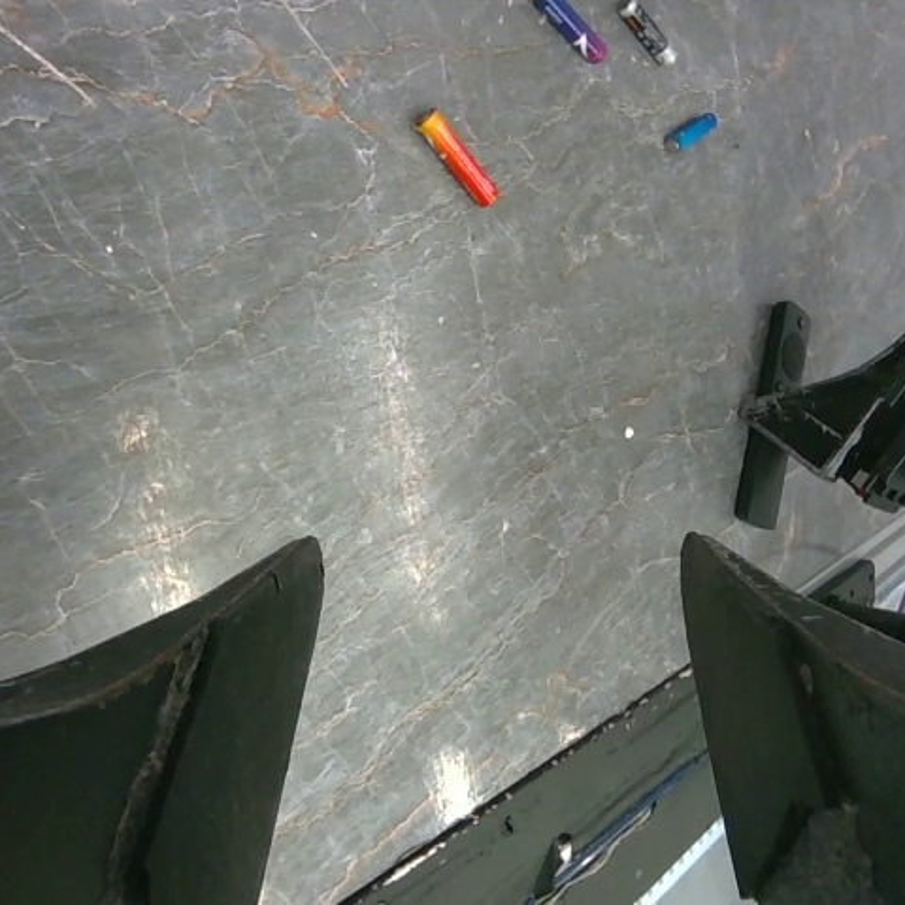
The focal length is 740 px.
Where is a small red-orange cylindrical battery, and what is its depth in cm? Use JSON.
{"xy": [436, 131], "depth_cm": 28.6}
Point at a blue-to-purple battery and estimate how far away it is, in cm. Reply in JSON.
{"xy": [696, 131], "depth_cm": 40.8}
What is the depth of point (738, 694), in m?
0.109
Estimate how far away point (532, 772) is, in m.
0.360
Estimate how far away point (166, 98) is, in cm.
22.5
